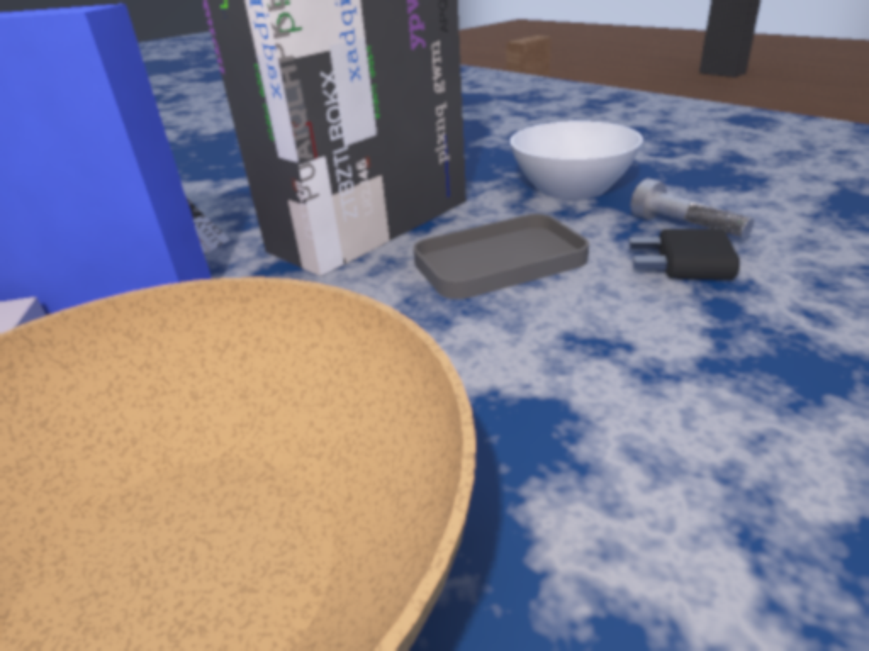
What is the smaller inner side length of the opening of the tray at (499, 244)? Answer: 2.1 inches
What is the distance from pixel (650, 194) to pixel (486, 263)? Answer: 4.4 inches
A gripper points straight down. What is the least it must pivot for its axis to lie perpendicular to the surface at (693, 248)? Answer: 2°
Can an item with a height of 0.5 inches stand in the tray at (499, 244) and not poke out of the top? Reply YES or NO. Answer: NO
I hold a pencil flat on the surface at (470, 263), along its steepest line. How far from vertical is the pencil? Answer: 90°
